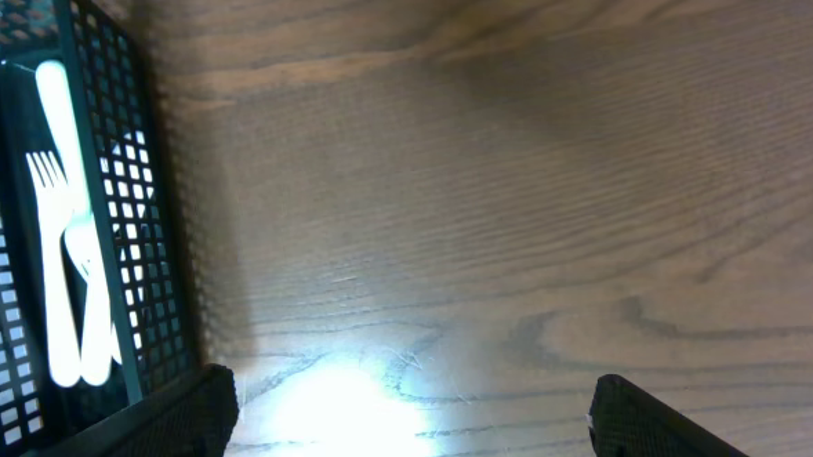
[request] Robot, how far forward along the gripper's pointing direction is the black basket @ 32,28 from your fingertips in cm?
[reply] Approximately 24.5 cm.
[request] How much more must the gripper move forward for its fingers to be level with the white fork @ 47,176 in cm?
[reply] Approximately 21.4 cm.
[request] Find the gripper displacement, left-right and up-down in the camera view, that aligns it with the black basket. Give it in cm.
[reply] 24.6 cm to the left / 7.7 cm up.
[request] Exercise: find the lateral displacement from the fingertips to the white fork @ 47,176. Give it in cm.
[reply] 24.4 cm to the left.
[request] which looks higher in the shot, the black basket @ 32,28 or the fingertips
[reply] The black basket @ 32,28.
